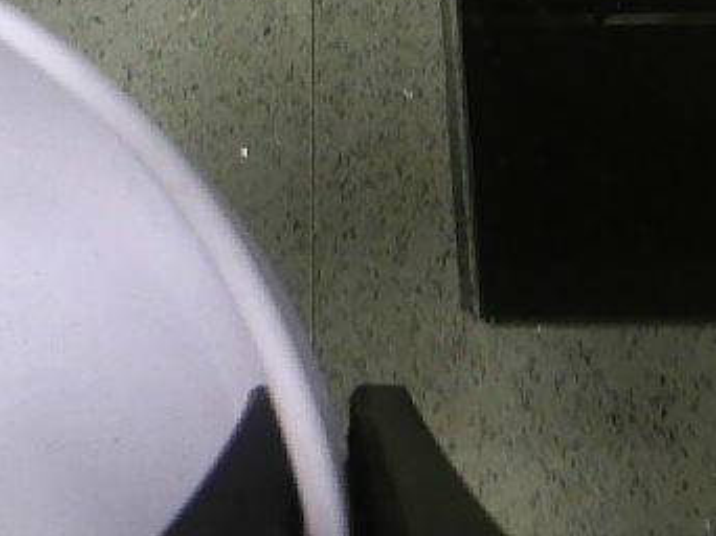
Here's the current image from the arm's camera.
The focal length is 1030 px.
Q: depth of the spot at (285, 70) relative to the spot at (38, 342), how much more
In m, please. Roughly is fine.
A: 0.27
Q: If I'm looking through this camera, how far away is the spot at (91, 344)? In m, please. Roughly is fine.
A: 0.14
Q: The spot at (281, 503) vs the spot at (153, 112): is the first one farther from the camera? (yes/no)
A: no
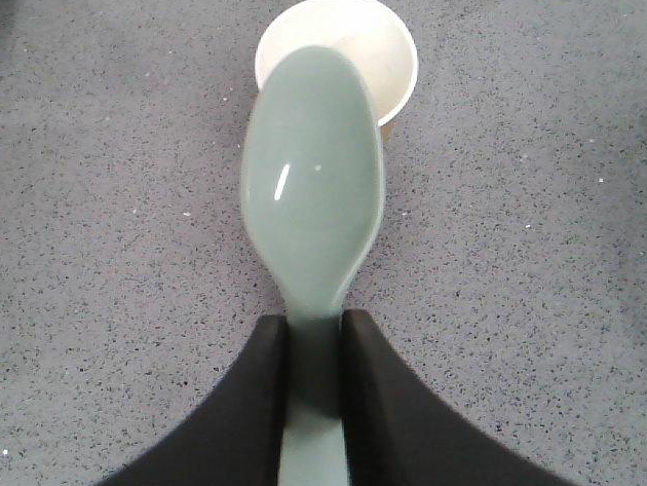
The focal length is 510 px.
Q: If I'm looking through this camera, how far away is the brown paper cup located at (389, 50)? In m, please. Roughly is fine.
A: 0.29
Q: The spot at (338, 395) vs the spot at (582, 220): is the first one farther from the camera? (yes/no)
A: no
